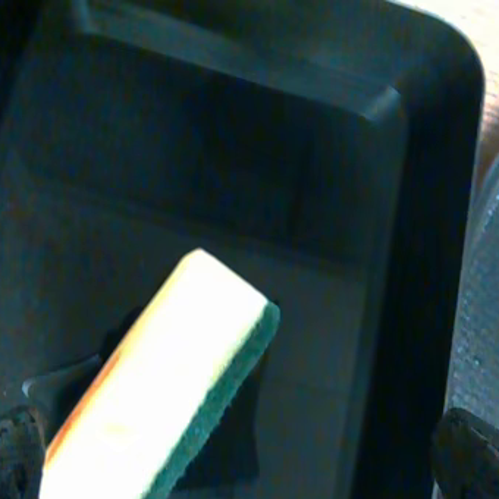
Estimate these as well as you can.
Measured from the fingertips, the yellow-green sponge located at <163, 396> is 4.1 cm away.
